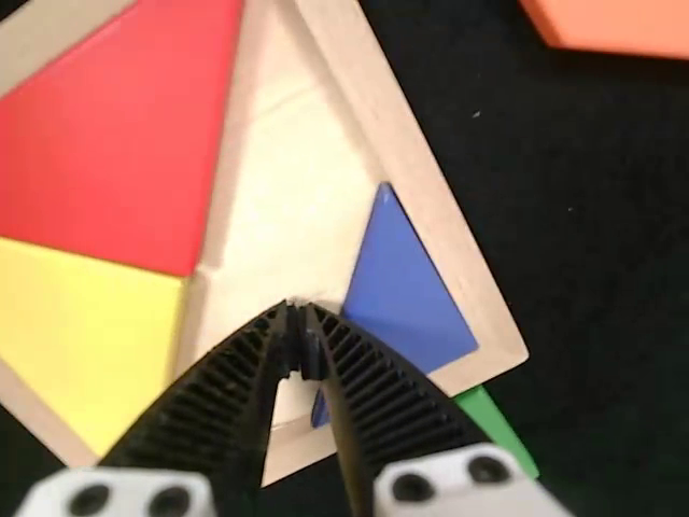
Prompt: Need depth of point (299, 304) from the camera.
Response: ~128 millimeters

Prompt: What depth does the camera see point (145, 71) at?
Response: ~101 millimeters

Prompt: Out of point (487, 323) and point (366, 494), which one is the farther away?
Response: Point (487, 323)

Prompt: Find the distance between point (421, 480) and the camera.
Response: ~75 millimeters

